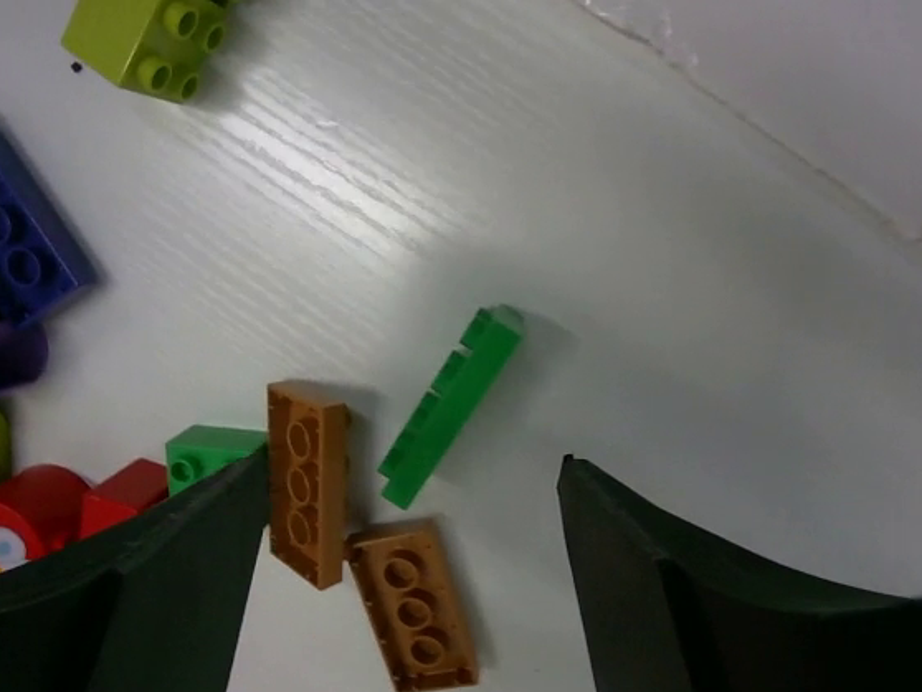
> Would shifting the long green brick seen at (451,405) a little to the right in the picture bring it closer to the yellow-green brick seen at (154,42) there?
no
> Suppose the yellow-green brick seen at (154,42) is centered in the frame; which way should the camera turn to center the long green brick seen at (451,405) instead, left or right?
right
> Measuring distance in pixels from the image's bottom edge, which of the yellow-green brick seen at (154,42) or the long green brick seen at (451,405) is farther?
the yellow-green brick
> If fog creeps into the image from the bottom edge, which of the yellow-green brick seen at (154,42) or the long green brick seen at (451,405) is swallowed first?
the long green brick
